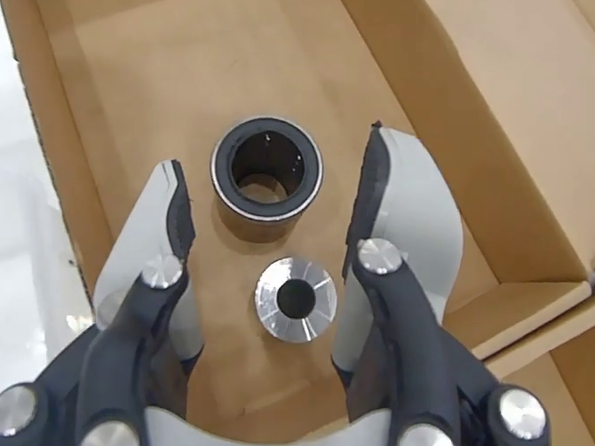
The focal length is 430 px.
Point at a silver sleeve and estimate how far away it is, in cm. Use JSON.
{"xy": [271, 304], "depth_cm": 19.2}
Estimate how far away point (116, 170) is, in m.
0.253
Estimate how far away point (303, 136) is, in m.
0.198
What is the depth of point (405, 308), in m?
0.079
